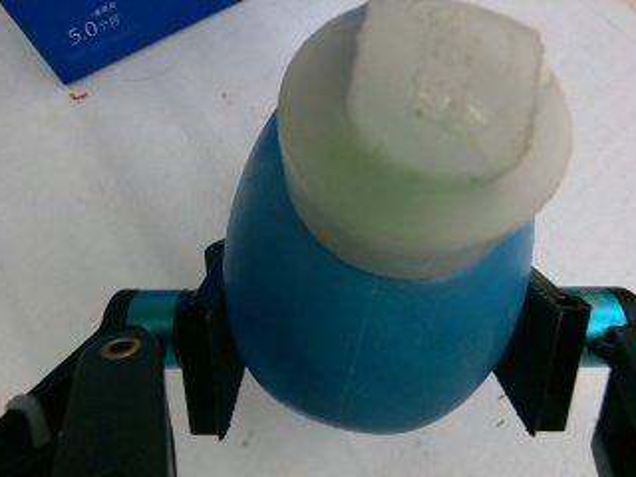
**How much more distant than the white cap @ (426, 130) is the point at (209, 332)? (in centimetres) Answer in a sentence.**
The camera's distance to the point at (209, 332) is greater than its distance to the white cap @ (426, 130) by 3.0 centimetres.

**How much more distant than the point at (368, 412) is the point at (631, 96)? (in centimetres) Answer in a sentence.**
The camera's distance to the point at (631, 96) is greater than its distance to the point at (368, 412) by 21.6 centimetres.

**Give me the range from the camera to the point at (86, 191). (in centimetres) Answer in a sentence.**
The range from the camera to the point at (86, 191) is 25.2 centimetres.

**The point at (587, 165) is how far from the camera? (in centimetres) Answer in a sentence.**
Looking through the camera, the point at (587, 165) is about 26.5 centimetres away.

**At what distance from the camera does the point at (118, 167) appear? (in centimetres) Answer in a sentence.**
The picture puts the point at (118, 167) at a depth of 25.8 centimetres.

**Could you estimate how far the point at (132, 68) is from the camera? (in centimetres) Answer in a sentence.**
From the lens, the point at (132, 68) is about 28.4 centimetres away.

